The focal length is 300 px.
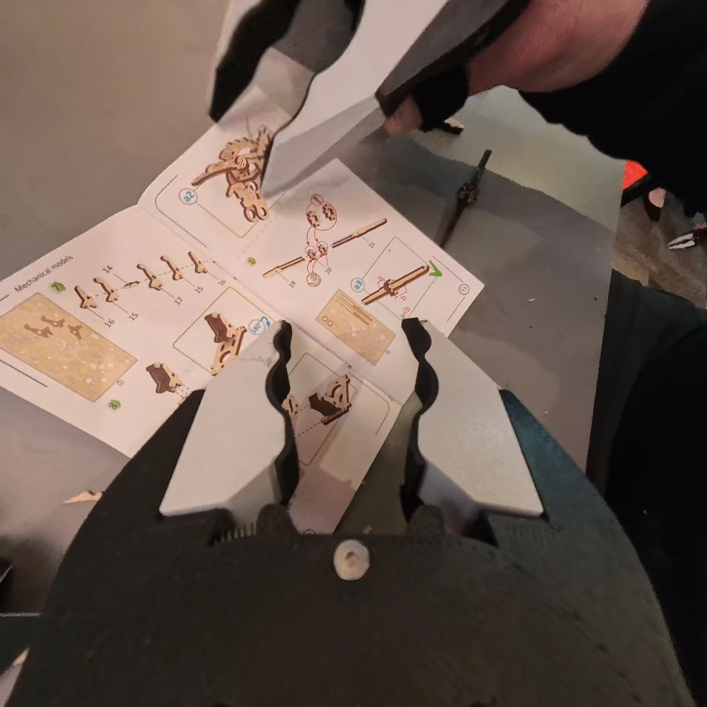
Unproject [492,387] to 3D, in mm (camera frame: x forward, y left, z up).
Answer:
(92, -43, -11)

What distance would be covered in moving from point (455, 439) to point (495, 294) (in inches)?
6.45

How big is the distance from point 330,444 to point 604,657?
120 mm

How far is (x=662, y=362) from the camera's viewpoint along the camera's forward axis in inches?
9.89

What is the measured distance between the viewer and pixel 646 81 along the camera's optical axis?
15.8 cm

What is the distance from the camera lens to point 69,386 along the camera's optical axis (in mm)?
119

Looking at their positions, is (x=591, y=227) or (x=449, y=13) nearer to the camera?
(x=449, y=13)

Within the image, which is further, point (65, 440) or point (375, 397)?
point (375, 397)

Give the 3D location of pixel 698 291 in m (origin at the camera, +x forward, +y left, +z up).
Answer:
(1.697, -1.972, 0.353)

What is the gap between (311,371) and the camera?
154 millimetres

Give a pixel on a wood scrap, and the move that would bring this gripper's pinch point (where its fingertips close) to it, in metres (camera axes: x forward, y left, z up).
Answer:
(82, 497), offset (-0.037, 0.105, -0.071)

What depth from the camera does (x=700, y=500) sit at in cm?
18.9

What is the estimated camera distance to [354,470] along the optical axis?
6.00 inches

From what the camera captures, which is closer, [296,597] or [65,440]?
[296,597]

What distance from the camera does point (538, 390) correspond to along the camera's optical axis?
205mm

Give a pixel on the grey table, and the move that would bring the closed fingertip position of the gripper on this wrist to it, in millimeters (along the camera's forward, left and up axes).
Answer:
(535, 267), offset (74, -139, 50)

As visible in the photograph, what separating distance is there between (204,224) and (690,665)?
0.364m

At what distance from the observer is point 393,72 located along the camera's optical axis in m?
0.101

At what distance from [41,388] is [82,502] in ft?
0.155

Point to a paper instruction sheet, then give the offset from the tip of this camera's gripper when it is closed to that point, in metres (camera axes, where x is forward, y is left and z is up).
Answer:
[237,291], offset (-0.003, 0.058, 0.016)
